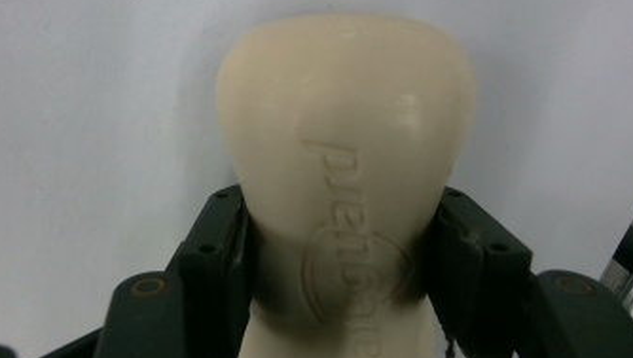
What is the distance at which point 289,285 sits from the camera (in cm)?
8.4

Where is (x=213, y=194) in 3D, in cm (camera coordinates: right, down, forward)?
(-2.5, 0.4, 9.8)

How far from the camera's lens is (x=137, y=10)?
88 millimetres

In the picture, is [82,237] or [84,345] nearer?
[84,345]

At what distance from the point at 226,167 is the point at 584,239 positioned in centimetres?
10.7

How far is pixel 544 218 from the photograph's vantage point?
120mm

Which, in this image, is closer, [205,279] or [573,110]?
[205,279]

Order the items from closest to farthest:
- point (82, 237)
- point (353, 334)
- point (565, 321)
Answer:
point (565, 321)
point (353, 334)
point (82, 237)

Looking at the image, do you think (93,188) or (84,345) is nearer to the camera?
(84,345)

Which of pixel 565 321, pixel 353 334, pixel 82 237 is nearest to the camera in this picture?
pixel 565 321

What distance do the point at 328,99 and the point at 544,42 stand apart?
6.4 cm

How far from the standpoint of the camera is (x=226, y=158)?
3.92 inches

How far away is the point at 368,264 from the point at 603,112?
0.079 m

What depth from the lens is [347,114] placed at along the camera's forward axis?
0.072 metres

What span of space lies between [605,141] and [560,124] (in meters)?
0.015

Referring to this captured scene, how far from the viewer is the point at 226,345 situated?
0.073 metres

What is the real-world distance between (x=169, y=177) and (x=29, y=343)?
0.226 feet

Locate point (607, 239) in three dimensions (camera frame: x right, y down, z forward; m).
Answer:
(0.087, 0.018, 0.125)

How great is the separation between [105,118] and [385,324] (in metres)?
0.079

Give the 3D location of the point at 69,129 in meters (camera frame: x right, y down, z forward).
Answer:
(-0.058, -0.012, 0.095)

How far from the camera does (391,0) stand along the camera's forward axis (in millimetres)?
89

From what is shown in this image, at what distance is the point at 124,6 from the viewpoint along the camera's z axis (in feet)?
0.285

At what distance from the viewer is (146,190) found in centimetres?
10.3
